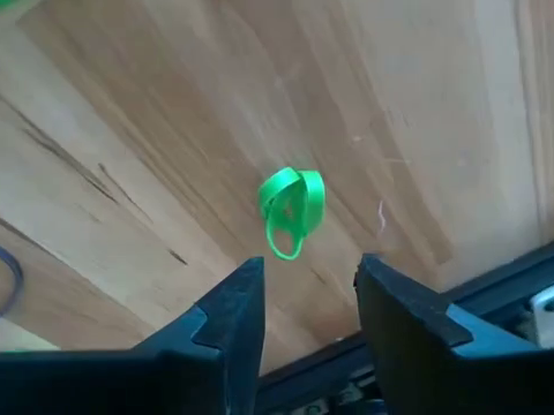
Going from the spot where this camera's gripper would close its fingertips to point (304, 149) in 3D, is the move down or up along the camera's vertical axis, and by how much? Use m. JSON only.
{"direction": "up", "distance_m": 0.039}

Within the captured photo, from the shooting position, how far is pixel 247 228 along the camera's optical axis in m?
0.154

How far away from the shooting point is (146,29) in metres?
0.105

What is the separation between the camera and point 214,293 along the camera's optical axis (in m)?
0.078

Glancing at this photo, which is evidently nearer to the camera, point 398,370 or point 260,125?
point 398,370

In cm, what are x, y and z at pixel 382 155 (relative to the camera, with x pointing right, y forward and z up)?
(4.0, 14.3, 2.0)

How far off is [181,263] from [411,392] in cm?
11.2

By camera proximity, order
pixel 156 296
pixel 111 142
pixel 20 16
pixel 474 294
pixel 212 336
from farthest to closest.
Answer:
1. pixel 474 294
2. pixel 156 296
3. pixel 111 142
4. pixel 20 16
5. pixel 212 336

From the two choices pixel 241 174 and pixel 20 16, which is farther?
pixel 241 174

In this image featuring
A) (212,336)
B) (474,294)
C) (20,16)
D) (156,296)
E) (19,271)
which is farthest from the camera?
(474,294)

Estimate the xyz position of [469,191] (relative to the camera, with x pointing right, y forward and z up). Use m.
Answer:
(0.083, 0.161, 0.007)

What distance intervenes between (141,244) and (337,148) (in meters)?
0.086

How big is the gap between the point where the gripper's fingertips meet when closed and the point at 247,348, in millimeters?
42

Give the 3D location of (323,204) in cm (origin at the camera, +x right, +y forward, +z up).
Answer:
(1.9, 15.3, 0.1)

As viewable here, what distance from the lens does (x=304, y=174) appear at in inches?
5.33

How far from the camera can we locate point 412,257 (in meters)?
0.181

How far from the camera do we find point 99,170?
0.129 m

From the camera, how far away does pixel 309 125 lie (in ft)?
0.429

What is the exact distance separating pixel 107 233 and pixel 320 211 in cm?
8.2

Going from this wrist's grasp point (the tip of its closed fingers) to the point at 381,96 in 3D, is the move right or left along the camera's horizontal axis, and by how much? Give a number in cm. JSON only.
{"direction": "right", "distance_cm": 2.4}

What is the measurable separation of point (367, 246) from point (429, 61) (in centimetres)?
8.2

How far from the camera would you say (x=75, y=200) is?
13.4 cm

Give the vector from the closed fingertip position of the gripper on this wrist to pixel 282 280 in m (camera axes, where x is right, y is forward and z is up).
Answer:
(-0.009, 0.067, -0.016)

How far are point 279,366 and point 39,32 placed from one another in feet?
0.641

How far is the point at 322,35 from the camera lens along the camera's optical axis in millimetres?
114

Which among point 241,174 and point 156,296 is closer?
point 241,174

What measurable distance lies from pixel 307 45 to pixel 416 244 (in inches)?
4.22
